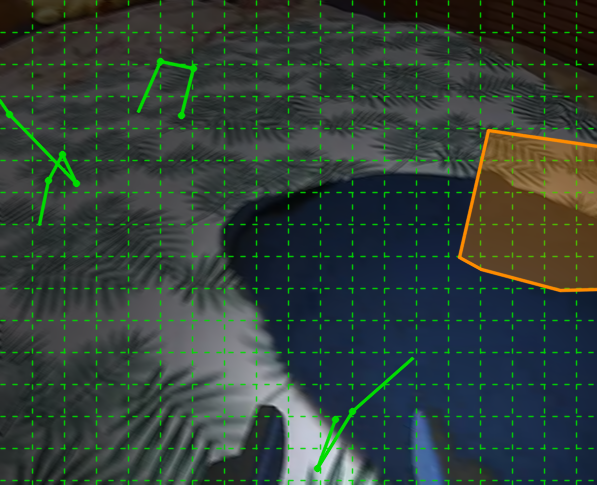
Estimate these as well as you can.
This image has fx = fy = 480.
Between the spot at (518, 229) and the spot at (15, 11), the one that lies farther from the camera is the spot at (15, 11).
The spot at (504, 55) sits 67.3 cm from the camera.
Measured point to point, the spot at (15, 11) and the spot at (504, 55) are 157.1 cm apart.
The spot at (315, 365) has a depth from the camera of 22.9 cm.
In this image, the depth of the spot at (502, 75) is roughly 62.0 cm.
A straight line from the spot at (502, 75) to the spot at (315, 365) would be 57.2 cm long.
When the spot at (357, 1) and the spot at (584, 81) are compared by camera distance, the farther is the spot at (357, 1).
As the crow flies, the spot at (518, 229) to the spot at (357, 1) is 145.7 cm.
